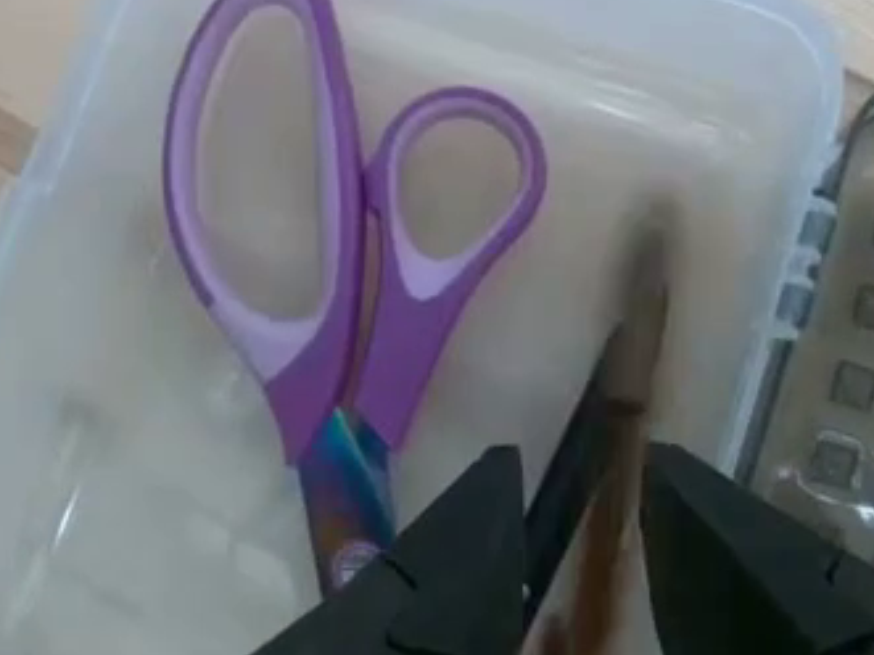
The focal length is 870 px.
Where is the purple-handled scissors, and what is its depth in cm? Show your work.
Location: (344, 418)
Opposite edges: (167, 214), (448, 336)
Span in the image = √((448 - 167)² + (336 - 214)²) = 306 px
Physical span ≈ 6.5 cm
Distance from the camera = focal length · physical span / span in the image = 870 · 6.5 / 306 = 18.5 cm
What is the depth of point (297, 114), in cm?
18.7
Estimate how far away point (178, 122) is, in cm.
18.2
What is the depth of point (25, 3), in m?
0.189
